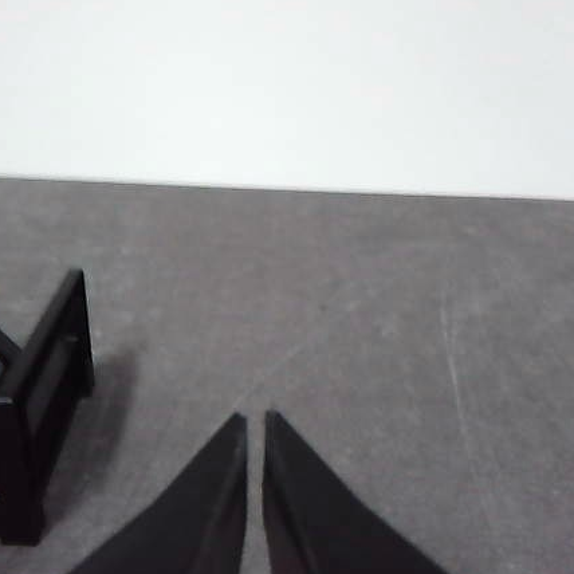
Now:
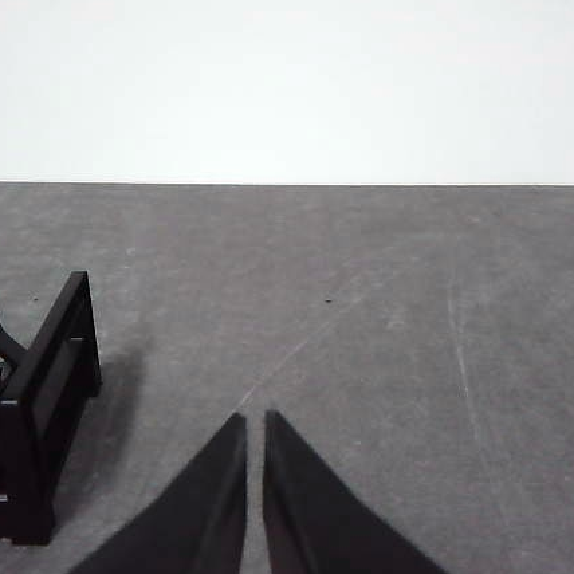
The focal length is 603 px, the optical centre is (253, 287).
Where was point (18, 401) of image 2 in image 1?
[11, 399]
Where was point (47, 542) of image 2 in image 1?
[36, 542]
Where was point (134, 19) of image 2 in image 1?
[137, 18]
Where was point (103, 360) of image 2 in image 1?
[97, 360]
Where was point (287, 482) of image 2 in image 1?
on the gripper
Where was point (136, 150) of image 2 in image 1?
[134, 150]
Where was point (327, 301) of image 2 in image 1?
[322, 307]
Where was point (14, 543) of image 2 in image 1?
[3, 543]
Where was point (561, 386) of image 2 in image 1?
[551, 400]
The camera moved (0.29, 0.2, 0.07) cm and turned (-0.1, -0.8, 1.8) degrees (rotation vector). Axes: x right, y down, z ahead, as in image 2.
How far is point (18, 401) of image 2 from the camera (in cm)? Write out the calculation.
In image 1: (11, 399)
Lens distortion: small
Corrected for the turn = (11, 399) rotated by (0.1, 0.8, -1.8) degrees = (24, 405)
Shift in x = 24 − 18 = 6 px, too small to triangulate
Estimated depth ≈ 23.8 cm
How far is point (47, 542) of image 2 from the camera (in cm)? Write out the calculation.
In image 1: (36, 542)
Lens distortion: small
Corrected for the turn = (36, 542) rotated by (0.1, 0.8, -1.8) degrees = (54, 546)
Shift in x = 54 − 47 = 7 px, too small to triangulate
Estimated depth ≈ 26.8 cm
